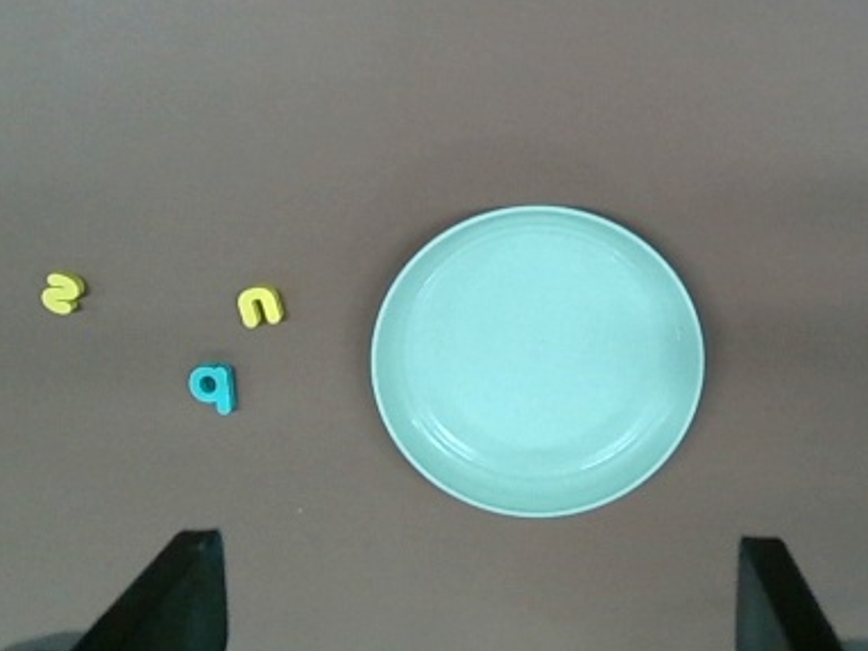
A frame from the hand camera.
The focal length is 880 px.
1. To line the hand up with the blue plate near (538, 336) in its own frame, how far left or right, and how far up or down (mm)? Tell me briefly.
Move the gripper 9 mm right and 46 mm down.
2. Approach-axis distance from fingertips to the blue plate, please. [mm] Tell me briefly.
376 mm more.
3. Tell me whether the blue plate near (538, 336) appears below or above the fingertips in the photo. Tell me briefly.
In the photo, the blue plate near (538, 336) is above the fingertips.
